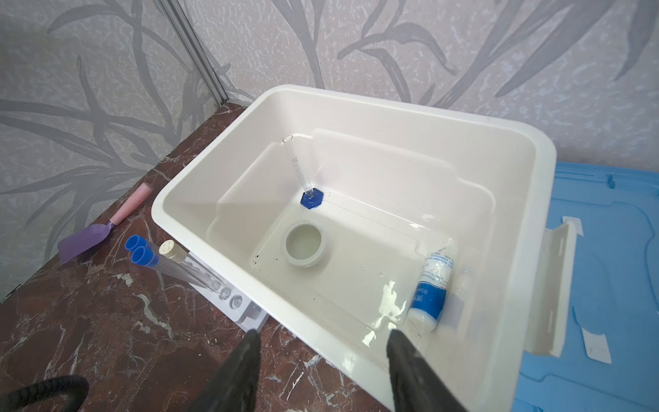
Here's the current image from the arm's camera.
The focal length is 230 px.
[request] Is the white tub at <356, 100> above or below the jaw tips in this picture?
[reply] above
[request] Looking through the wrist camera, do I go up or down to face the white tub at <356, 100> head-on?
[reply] up
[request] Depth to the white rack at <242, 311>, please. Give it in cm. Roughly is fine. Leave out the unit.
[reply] 29
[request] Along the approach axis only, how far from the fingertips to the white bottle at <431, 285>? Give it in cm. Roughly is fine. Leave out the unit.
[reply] 15
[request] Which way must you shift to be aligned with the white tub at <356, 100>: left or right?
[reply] right
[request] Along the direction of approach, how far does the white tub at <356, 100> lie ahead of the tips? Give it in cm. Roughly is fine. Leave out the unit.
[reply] 24
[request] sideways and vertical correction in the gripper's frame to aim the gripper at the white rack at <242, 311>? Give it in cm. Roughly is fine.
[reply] 10 to the left and 16 down
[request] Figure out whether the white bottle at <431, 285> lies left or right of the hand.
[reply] right
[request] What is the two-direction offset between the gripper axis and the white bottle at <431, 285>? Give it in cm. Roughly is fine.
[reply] 14 to the right and 12 down
